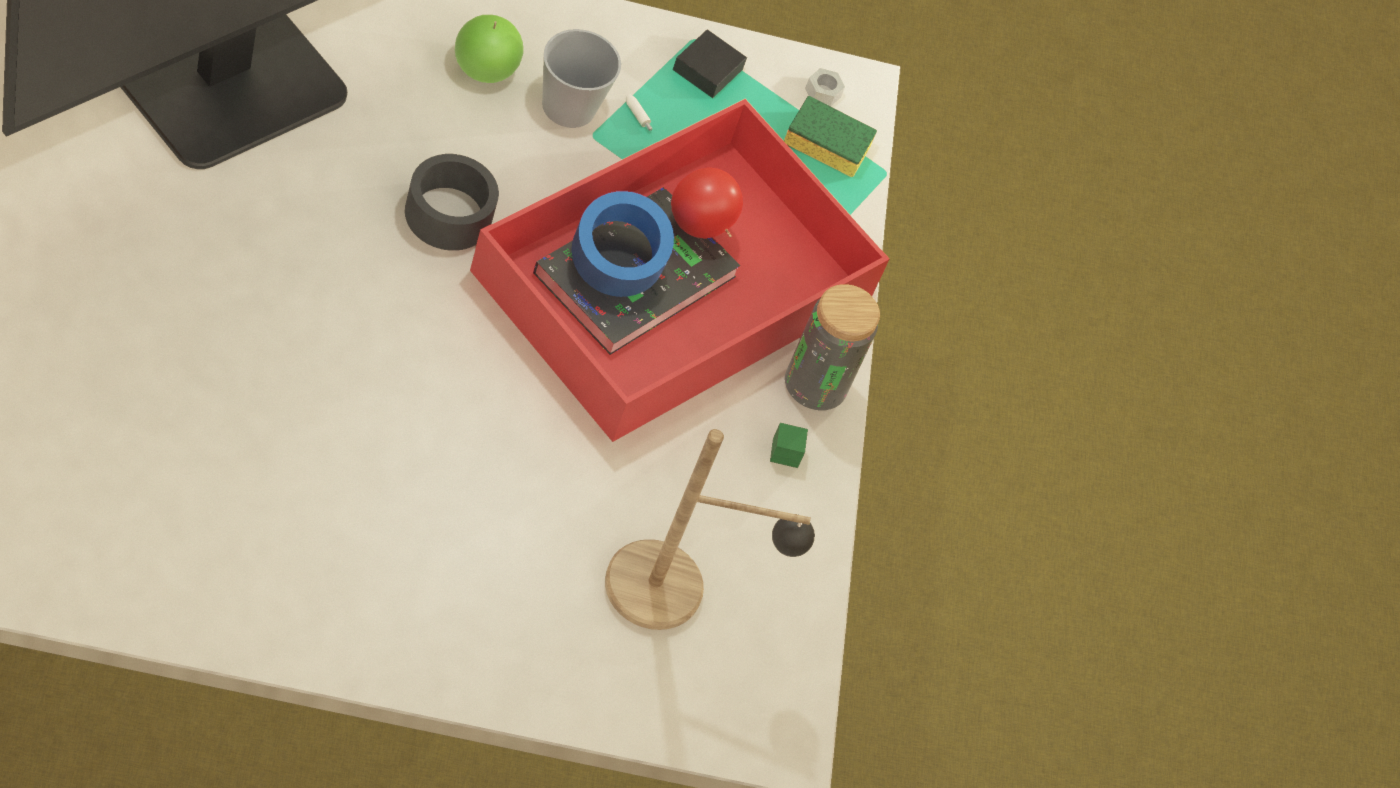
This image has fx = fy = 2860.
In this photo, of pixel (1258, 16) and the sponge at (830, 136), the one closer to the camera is the sponge at (830, 136).
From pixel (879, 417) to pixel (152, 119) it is 4 ft.
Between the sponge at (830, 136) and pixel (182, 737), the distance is 4 ft.
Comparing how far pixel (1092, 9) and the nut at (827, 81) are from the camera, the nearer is the nut at (827, 81).
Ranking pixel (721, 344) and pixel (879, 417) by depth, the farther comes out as pixel (879, 417).
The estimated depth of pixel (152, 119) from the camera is 10 ft.
